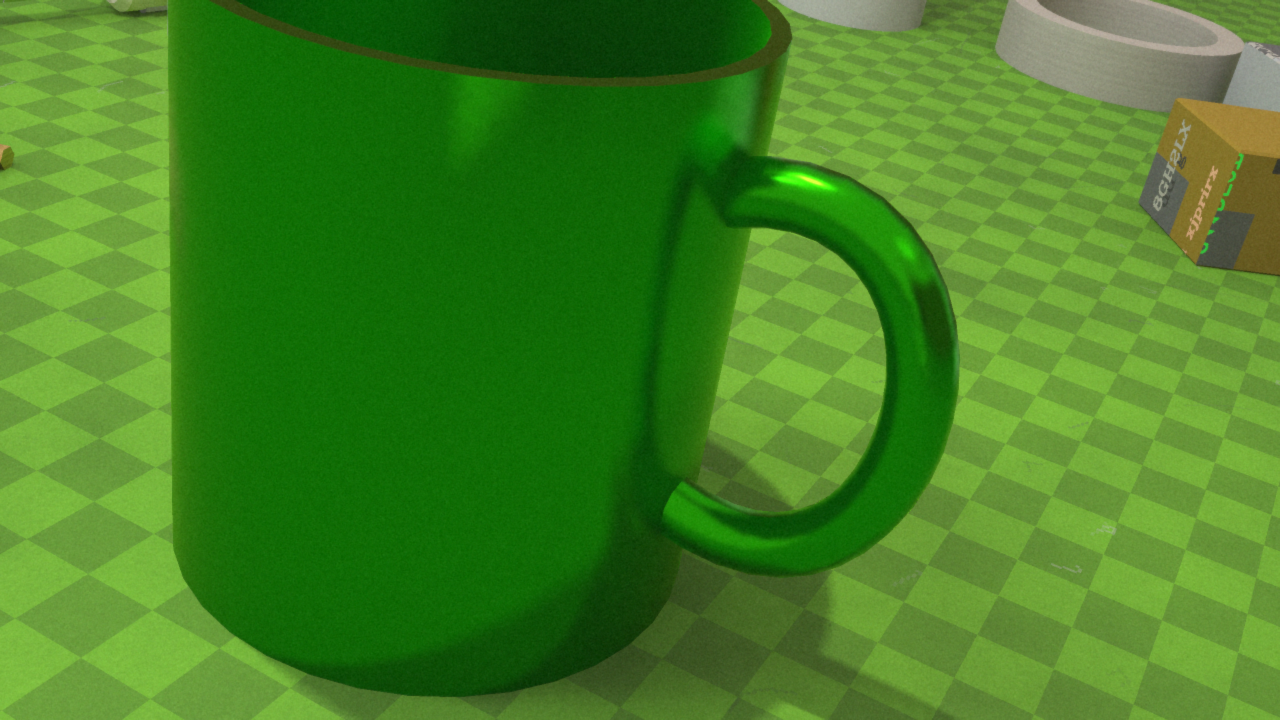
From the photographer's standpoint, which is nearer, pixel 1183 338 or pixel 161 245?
pixel 161 245

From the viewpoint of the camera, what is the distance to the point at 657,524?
0.694 ft

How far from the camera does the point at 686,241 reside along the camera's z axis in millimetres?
183

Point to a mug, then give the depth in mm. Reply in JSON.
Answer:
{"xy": [494, 326], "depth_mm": 175}

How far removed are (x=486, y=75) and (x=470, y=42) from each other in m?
0.086

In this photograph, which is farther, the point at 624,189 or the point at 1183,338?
the point at 1183,338

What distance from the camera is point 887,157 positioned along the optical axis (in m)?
0.449

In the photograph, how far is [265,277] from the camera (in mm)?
177

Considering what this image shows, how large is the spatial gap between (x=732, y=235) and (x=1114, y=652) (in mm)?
108

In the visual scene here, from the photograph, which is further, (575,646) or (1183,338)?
(1183,338)

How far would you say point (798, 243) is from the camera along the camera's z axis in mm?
376

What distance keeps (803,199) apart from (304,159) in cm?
6.4

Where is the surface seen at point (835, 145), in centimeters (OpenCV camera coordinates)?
(6.4, -7.0, 45.2)

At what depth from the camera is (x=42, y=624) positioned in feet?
0.673

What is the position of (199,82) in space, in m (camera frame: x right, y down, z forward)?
(-0.056, -0.035, 0.174)

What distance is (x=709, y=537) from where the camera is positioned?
209mm

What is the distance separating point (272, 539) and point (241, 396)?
0.87 inches

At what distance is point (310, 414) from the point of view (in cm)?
18.3
